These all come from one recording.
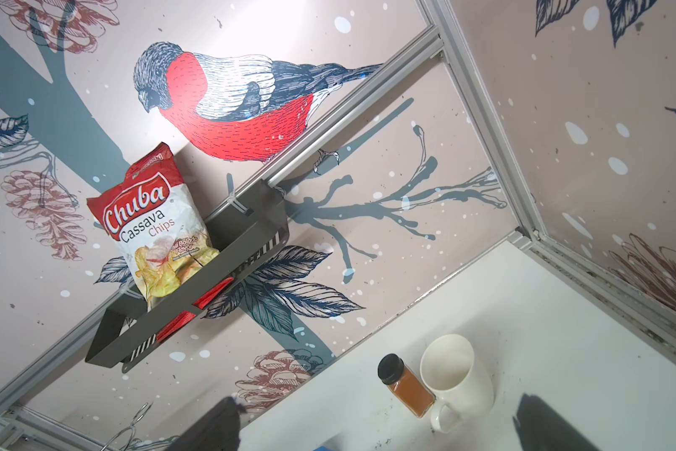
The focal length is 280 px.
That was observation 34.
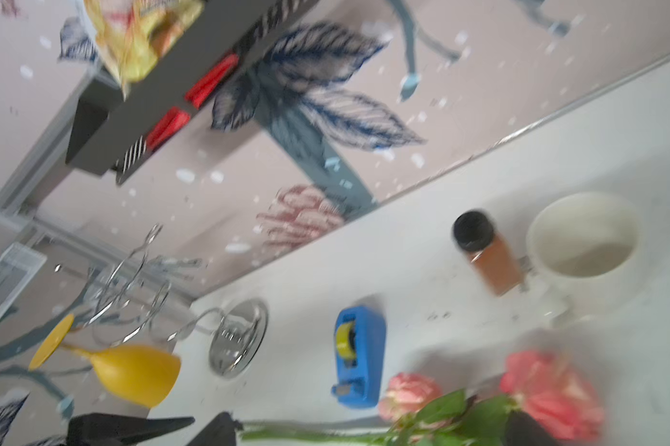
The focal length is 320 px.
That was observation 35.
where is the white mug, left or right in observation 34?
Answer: right
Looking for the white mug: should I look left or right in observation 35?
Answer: right
